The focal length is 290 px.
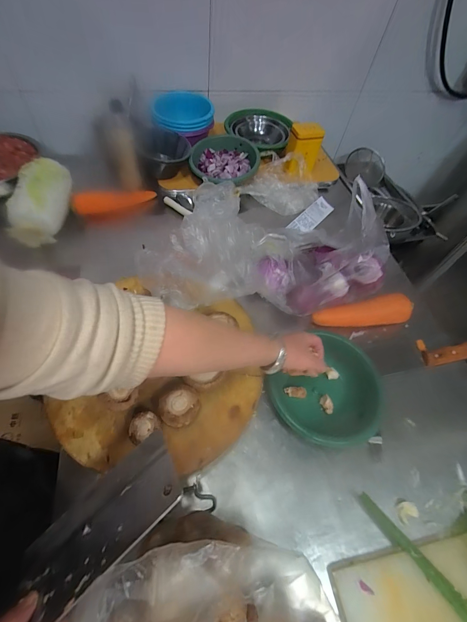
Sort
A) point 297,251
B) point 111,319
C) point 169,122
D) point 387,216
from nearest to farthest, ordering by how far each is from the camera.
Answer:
point 111,319 → point 297,251 → point 169,122 → point 387,216

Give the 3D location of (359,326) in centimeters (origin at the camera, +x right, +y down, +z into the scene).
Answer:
(27.5, 3.1, 64.3)

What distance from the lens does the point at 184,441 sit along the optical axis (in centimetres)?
44.2

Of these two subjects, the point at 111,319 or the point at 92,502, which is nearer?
the point at 111,319

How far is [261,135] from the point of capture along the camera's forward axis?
958mm

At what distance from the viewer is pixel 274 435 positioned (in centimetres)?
52.4

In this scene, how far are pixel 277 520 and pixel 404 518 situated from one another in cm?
19.9

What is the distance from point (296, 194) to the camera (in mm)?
832

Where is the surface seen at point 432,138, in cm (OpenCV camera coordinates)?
(92.9, -81.1, 131.0)

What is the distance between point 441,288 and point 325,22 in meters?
0.914

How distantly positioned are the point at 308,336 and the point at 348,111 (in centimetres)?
118.0

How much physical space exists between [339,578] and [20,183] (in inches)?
38.92

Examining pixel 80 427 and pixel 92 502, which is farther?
pixel 80 427

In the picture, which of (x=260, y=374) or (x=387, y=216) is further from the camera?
(x=387, y=216)

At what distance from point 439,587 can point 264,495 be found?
0.821 ft

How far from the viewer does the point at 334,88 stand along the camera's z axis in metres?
1.061

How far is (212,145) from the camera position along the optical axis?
0.836 metres

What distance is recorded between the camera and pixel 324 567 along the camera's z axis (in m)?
0.438

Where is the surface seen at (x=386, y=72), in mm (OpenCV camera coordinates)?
(577, -904, 1032)

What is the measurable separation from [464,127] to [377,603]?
1712 mm

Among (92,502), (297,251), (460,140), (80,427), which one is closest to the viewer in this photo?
(92,502)

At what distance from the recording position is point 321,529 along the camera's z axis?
461 mm

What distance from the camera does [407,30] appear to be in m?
0.905
